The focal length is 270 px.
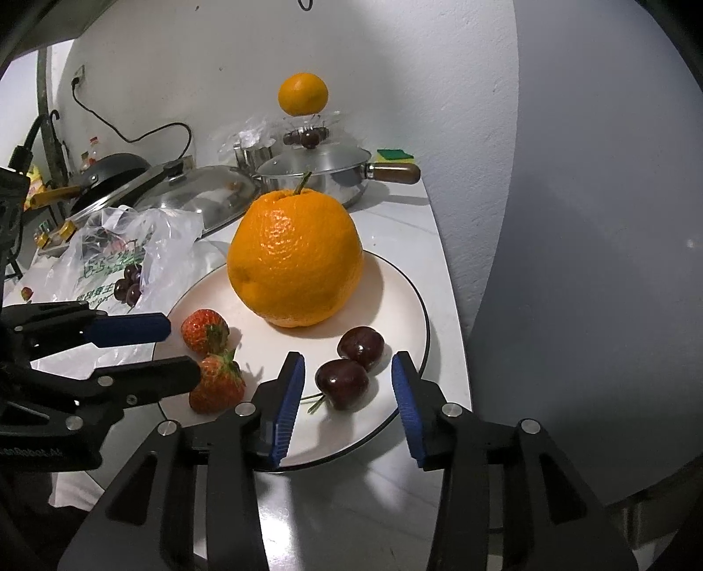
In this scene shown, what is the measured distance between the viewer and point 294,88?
0.381m

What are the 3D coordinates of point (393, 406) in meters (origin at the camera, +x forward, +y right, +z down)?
(0.125, 0.023, 0.059)

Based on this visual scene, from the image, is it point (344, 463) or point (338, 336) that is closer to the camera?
point (344, 463)

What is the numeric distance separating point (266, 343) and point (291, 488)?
102mm

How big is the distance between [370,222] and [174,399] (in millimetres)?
286

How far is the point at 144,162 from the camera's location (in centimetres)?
55.2

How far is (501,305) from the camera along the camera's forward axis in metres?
0.436

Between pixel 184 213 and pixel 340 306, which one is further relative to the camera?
pixel 184 213

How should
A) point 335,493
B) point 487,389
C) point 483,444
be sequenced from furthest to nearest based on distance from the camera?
point 487,389 > point 335,493 > point 483,444

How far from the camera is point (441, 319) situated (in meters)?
0.202

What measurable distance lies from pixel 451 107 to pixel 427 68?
0.352 feet

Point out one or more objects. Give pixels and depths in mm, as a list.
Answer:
- large orange (295, 259): 144 mm
- steel saucepan (327, 175): 308 mm
- small orange (303, 94): 386 mm

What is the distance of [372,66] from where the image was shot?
44.9 centimetres

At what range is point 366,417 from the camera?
0.419 feet

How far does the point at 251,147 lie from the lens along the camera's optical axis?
0.485 m

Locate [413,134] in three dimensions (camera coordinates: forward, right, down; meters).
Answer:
(0.541, 0.152, -0.353)

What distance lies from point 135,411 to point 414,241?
317 millimetres

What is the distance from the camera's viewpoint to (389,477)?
0.117 metres
